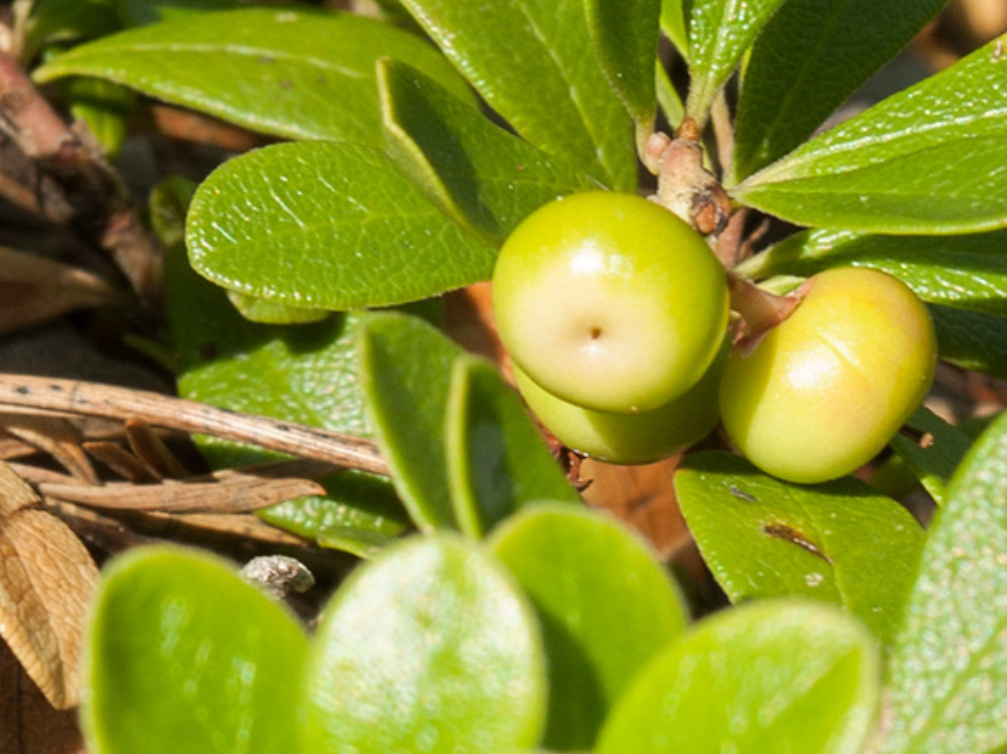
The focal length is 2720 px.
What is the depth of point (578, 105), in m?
0.108
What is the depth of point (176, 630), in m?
0.084
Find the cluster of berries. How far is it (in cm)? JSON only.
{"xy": [678, 356], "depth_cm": 9.7}
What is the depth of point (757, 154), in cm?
11.4
